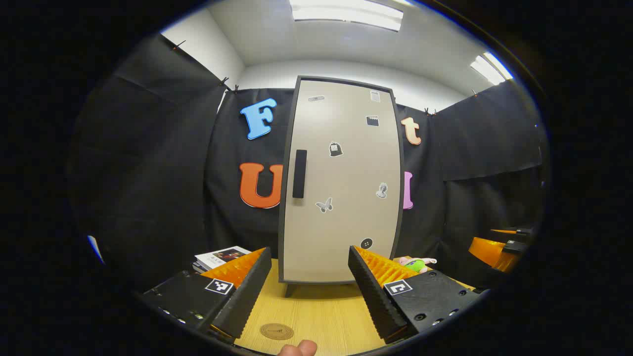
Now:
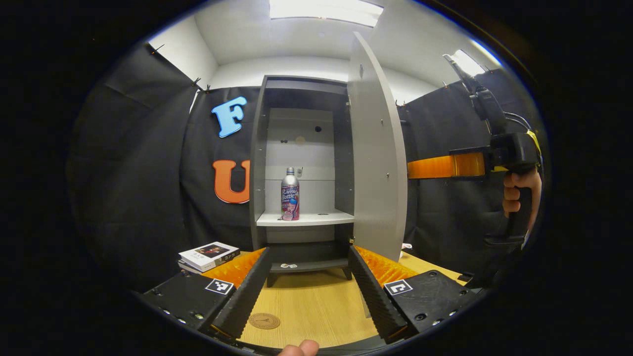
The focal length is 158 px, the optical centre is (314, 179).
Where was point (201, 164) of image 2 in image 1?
[227, 166]
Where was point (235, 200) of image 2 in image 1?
[261, 205]
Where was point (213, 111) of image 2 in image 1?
[242, 111]
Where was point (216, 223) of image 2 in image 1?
[239, 227]
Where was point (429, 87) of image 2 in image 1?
[459, 95]
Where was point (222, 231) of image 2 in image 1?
[245, 235]
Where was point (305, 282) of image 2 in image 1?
[326, 295]
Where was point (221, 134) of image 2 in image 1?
[250, 136]
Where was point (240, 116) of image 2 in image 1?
[270, 119]
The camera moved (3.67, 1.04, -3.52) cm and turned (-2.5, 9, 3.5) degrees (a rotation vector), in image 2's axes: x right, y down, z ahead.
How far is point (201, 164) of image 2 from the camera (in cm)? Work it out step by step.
Same point in image 1: (227, 166)
Lens distortion: too large to triangulate
Depth ≈ 80.2 cm
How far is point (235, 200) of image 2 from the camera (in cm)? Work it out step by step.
Same point in image 1: (261, 205)
Lens distortion: too large to triangulate
Depth ≈ 83.5 cm
